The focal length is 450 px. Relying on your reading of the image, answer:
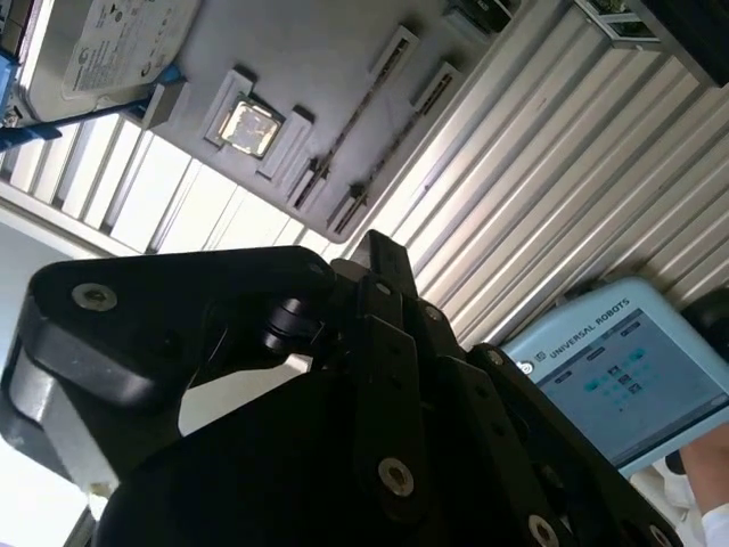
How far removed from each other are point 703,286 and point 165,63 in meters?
0.474

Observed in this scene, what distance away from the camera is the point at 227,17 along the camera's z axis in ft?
0.953

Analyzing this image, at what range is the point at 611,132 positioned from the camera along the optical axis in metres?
0.338

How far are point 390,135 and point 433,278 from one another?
5.29 inches

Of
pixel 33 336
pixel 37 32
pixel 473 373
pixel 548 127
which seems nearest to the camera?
pixel 33 336

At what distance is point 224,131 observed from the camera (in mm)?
316

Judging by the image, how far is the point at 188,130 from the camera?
325mm

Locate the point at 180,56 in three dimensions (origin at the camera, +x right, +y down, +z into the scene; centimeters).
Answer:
(-12.4, -14.6, 30.1)

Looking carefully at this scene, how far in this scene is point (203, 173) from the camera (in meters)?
0.349

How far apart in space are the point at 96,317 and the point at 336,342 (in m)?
0.054

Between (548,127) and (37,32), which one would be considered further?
(548,127)

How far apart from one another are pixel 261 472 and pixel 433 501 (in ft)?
0.087

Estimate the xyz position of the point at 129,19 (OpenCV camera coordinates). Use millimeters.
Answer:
(-115, -124, 218)

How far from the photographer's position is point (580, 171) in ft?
1.154

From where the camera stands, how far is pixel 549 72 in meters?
0.317

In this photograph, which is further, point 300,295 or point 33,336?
point 300,295

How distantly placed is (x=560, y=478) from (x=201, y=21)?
0.322m

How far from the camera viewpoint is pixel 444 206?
0.365m

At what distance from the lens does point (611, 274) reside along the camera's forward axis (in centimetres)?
39.6

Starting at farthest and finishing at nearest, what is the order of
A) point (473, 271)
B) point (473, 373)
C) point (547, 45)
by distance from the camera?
point (473, 271)
point (547, 45)
point (473, 373)

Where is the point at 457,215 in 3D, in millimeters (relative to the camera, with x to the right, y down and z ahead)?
(77, -47, 369)

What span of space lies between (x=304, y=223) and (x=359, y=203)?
50mm

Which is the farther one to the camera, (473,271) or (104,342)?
(473,271)
